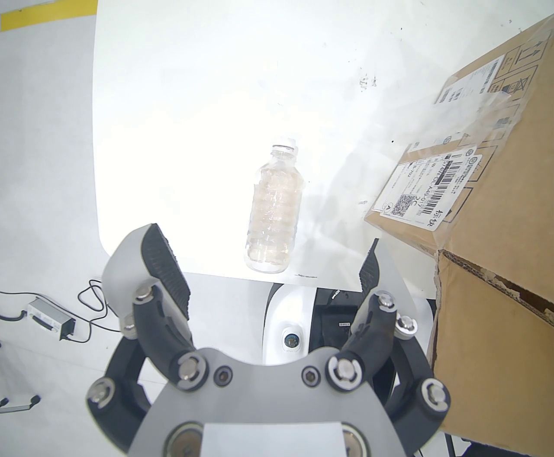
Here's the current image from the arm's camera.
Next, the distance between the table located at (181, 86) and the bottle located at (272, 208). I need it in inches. I'd say 8.8 in.
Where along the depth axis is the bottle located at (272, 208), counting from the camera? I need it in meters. 0.271 m.
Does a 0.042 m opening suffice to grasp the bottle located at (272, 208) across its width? no
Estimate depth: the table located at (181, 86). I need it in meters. Estimated at 0.291 m.
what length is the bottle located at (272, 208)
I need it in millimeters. Maybe 202 mm.
